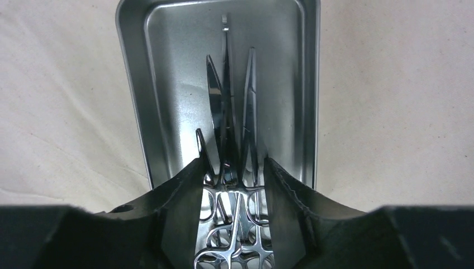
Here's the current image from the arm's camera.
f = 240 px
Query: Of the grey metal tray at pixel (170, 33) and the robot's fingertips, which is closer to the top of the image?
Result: The grey metal tray at pixel (170, 33) is closer to the top edge than the robot's fingertips.
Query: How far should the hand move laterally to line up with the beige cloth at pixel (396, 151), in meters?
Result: About 0.096m right, I think.
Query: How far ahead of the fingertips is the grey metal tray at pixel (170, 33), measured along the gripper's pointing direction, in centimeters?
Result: Approx. 4.2cm.
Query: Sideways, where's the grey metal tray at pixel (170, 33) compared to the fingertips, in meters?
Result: Maybe 0.034m left.
